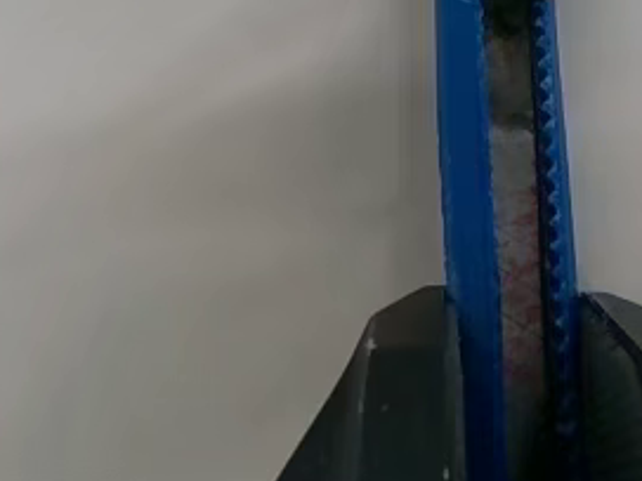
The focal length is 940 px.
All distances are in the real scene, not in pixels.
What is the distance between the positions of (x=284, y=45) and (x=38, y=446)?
0.052 metres

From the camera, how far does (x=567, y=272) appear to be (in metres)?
0.095

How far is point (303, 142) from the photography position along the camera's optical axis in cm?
11.0

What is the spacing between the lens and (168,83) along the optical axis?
0.359ft

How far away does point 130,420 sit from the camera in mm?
99

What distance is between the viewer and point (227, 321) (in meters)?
0.103

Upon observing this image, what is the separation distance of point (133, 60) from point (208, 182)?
17 millimetres

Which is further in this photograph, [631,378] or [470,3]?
[470,3]

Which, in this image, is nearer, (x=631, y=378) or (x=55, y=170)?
(x=631, y=378)

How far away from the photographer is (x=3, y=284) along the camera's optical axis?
10.1 cm

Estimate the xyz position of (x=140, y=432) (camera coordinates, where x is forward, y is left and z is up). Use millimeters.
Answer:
(99, 18, -20)

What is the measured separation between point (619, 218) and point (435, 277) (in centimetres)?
2.5

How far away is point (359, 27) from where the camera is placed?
11.5 centimetres

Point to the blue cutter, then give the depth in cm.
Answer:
(508, 265), 9.5 cm

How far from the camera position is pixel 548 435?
0.090 metres

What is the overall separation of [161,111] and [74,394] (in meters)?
0.033

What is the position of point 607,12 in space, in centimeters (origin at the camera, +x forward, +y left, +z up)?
(12.1, -3.8, 3.1)
